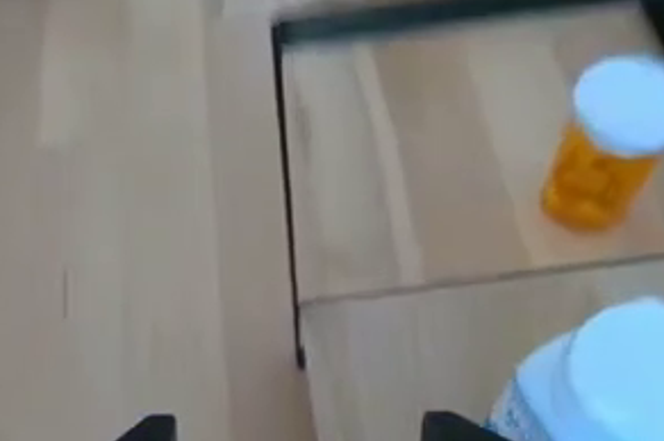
To stretch a string straight from the camera to one object, which needs the longer string, the white bottle at x=619, y=403 or the orange bottle at x=635, y=96?
the orange bottle
Suppose both were swapped for identical balls at the same spots. Which ball would appear tinier, the white bottle at x=619, y=403 or the orange bottle at x=635, y=96?
the orange bottle
